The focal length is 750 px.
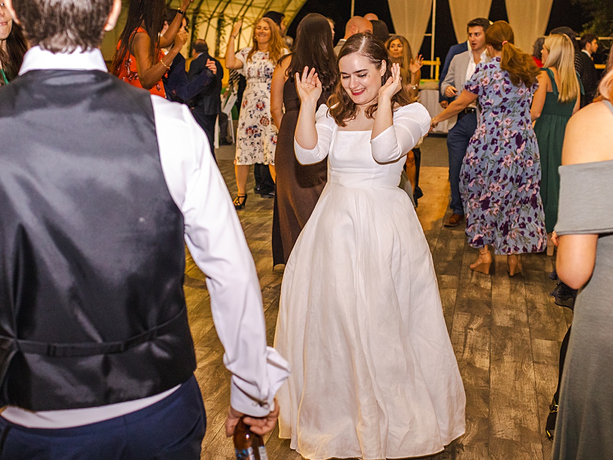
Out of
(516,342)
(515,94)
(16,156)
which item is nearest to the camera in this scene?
(16,156)

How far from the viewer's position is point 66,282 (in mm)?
1205

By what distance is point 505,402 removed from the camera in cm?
300

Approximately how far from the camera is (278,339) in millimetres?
2649

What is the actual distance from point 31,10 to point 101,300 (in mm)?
473

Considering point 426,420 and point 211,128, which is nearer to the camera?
point 426,420

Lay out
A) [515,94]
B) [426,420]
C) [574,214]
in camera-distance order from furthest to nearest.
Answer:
[515,94] → [426,420] → [574,214]

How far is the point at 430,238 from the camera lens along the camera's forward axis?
571cm

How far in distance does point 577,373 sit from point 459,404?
91 cm

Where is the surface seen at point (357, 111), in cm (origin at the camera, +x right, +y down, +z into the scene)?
(18, -42, 264)

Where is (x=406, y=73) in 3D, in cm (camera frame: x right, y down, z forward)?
(77, -120, 568)

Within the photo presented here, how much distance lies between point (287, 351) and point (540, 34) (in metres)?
15.5

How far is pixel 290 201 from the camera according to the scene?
4.51m

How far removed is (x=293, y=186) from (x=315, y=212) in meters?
1.79

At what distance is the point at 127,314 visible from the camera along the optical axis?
1245mm

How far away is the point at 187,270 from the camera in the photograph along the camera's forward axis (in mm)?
4826

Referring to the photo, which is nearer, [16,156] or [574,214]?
[16,156]

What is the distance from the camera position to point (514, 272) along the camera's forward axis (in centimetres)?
481

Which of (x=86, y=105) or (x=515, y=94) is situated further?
(x=515, y=94)

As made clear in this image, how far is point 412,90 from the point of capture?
4.87 meters

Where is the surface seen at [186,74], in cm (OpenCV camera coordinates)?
(-80, -103, 493)

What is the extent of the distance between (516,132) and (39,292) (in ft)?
13.4

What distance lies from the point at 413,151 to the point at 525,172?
1.85 m
